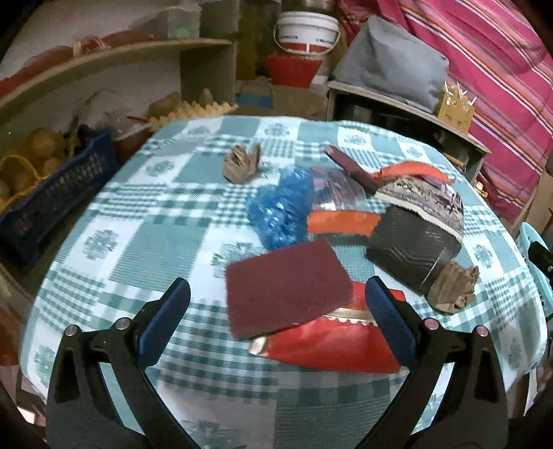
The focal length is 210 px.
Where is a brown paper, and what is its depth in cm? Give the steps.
Position in the image: (241, 165)
Endpoints: (237, 183), (244, 147)
Apparent span = √((244 − 237)² + (183 − 147)²) = 37 px
Actual span ≈ 4.5 cm
Depth = focal length × actual span / apparent span = 210 × 4.5 / 37 = 25.5 cm
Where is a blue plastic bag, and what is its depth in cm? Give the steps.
Position in the image: (279, 209)
Endpoints: (247, 214), (312, 201)
Apparent span = √((312 − 247)² + (214 − 201)²) = 66 px
Actual span ≈ 5.9 cm
Depth = focal length × actual span / apparent span = 210 × 5.9 / 66 = 18.8 cm
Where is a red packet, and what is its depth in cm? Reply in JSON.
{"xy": [342, 340], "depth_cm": 11.2}
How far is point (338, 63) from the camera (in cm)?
80.3
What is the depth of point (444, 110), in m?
0.57
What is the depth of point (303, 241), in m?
0.17
